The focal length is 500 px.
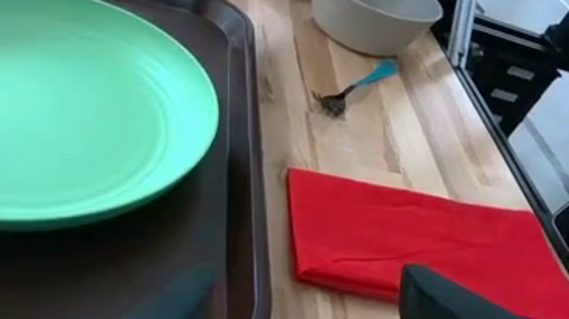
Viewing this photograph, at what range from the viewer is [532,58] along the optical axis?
33.65 inches

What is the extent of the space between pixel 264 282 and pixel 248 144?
0.131 m

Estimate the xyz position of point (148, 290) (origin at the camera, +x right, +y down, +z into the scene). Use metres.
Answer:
(-0.078, 0.075, 0.279)

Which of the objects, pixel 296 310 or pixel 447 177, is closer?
pixel 296 310

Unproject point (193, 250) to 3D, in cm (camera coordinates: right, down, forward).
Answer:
(-5.8, 5.7, 31.0)

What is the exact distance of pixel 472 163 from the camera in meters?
0.528

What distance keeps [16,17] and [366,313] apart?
1.167 ft

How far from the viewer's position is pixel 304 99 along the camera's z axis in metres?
0.516

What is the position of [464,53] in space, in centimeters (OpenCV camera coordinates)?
(25.7, -15.1, 73.9)

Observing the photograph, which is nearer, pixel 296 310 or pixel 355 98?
pixel 296 310

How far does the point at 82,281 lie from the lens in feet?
0.887

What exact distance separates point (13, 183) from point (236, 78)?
241mm

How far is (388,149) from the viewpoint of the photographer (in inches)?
19.39

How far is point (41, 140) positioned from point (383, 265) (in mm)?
251

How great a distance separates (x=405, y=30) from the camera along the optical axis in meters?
0.632

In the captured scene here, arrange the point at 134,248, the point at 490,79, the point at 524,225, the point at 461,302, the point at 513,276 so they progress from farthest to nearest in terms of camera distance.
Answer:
1. the point at 490,79
2. the point at 524,225
3. the point at 513,276
4. the point at 134,248
5. the point at 461,302

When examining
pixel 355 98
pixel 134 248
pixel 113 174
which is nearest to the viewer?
pixel 134 248

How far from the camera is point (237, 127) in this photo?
42.0cm

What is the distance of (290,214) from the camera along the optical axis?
0.367 metres

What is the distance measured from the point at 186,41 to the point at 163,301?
471 millimetres

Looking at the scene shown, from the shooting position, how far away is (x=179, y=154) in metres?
0.351

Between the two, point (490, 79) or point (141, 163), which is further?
point (490, 79)

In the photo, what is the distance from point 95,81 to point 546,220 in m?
0.421
